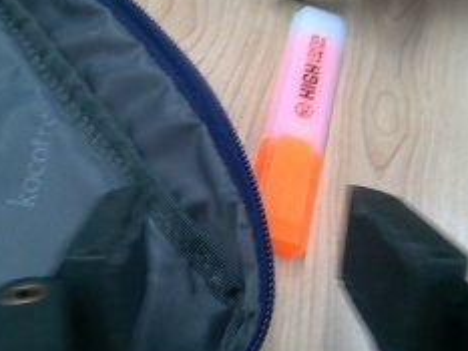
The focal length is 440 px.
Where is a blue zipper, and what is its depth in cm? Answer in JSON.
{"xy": [193, 87], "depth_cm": 13.9}
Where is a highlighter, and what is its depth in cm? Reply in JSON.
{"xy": [292, 149], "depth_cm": 16.0}
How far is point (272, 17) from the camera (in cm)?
21.3
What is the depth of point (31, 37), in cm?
16.4
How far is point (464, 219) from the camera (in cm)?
17.7
